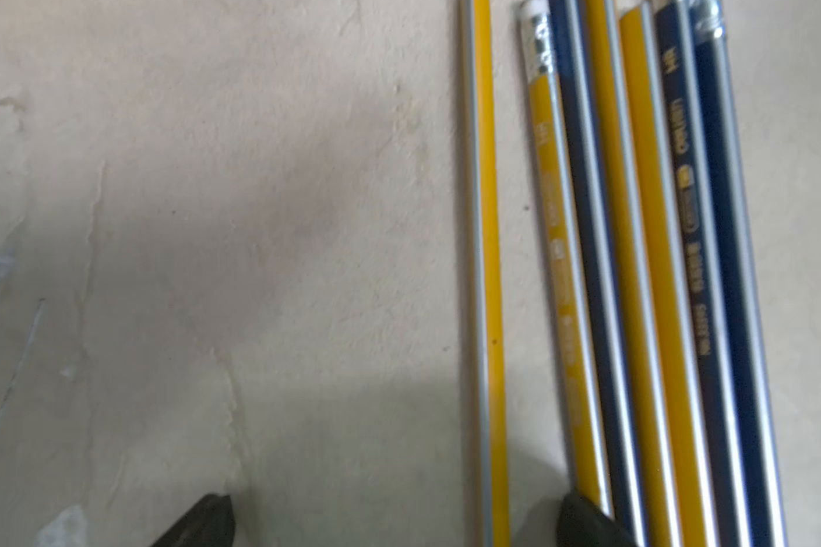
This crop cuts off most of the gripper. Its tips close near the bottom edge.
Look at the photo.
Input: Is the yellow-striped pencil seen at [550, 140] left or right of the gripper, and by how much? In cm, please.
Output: It's 3.6 centimeters right.
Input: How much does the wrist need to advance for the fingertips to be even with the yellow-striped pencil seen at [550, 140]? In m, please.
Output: It's 0.037 meters.
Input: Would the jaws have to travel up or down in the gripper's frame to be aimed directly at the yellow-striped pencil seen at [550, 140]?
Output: You'd move up.
